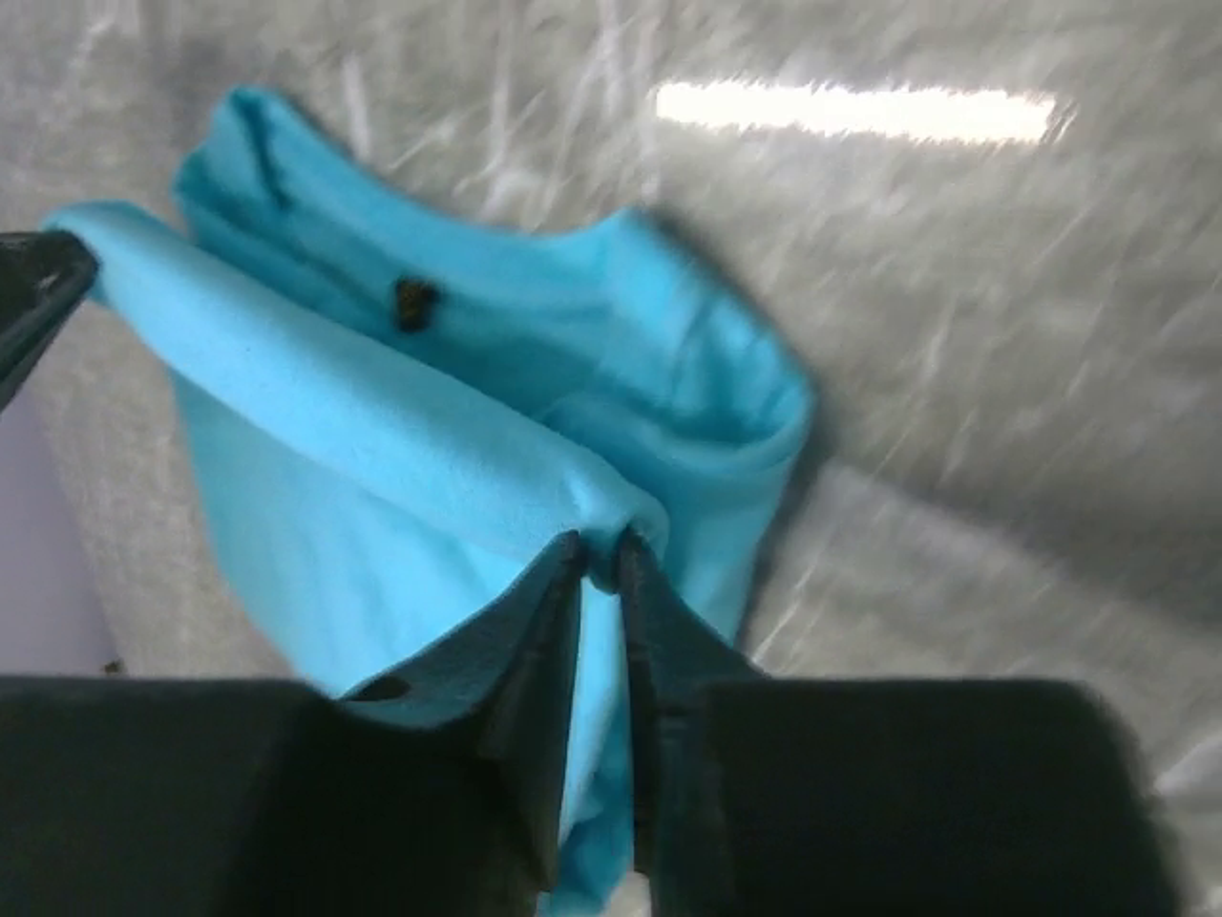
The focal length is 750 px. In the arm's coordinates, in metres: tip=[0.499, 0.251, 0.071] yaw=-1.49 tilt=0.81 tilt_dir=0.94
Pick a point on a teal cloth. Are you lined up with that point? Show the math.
Teal cloth: pixel (587, 386)
Going straight down, the gripper lands at: (604, 544)
Gap right in the image: about -0.039 m
Gap up in the image: about 0.015 m
Image right, in the arm's axes = (cos(yaw), sin(yaw)) = (cos(-1.49), sin(-1.49)) = (0.081, -0.997)
Image up, in the arm's axes = (-sin(yaw), cos(yaw)) = (0.997, 0.081)
Move = gap right * image right + gap up * image up = -0.039 * (0.081, -0.997) + 0.015 * (0.997, 0.081) = (0.012, 0.040) m
New position = tip + move = (0.499, 0.251) + (0.012, 0.040) = (0.511, 0.291) m
Length of the move = sqrt(0.012^2 + 0.040^2) = 0.042 m
Lined up (within 0.02 m)? 0.042 >= 0.02, so no
